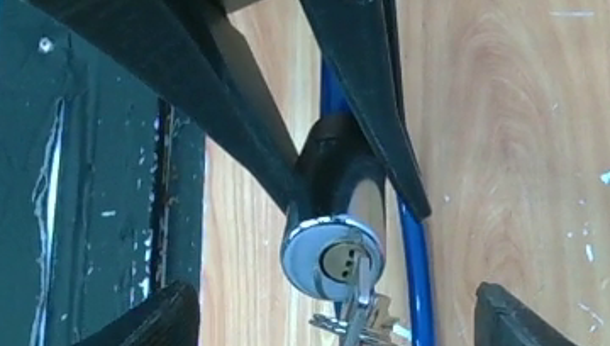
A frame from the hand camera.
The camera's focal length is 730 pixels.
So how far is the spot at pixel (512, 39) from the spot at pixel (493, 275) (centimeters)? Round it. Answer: 13
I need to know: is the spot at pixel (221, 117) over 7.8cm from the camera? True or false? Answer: true
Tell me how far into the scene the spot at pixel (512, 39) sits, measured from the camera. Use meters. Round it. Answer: 0.40
